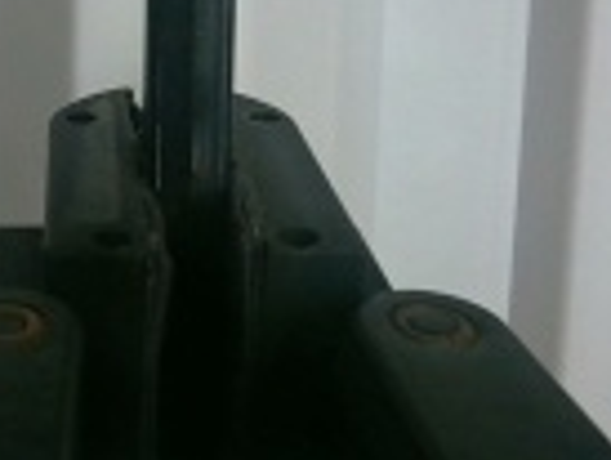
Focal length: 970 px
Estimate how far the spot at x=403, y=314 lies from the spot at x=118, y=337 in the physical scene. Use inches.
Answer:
0.9
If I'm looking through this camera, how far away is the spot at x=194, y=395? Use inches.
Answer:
3.6
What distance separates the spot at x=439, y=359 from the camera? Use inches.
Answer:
3.0
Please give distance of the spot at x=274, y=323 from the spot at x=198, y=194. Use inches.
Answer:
0.6
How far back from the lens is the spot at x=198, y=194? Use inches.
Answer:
3.6
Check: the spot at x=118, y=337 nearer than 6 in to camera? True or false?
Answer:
True
